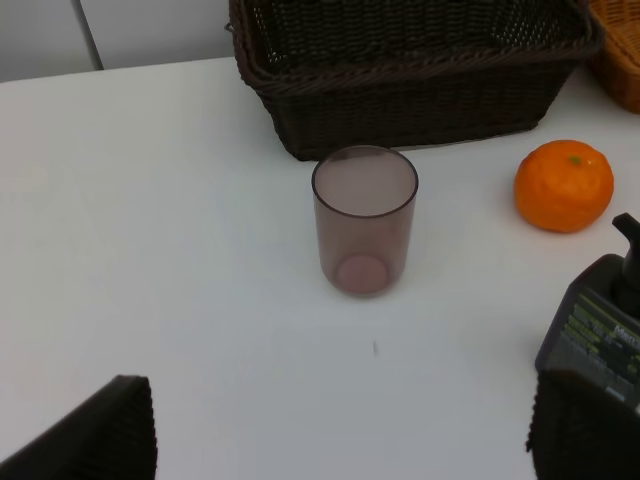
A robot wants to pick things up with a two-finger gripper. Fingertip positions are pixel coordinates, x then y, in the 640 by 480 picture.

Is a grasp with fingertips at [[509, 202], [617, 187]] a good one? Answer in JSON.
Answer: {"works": true}

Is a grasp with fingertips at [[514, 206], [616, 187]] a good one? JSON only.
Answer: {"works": true}

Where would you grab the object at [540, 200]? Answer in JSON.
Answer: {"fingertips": [[505, 173], [621, 207]]}

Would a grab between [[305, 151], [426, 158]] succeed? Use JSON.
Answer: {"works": false, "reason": "misses"}

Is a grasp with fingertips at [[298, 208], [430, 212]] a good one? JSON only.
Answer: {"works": true}

